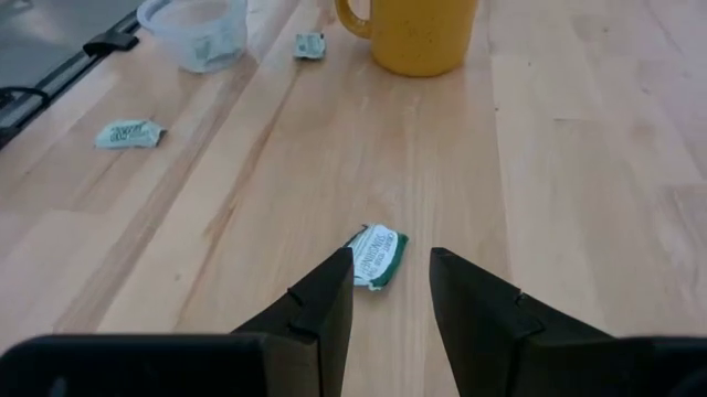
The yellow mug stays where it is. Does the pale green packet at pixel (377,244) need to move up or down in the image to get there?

Up.

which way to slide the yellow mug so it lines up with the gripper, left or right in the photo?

Left.

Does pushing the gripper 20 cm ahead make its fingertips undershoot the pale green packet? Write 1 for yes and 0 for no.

0

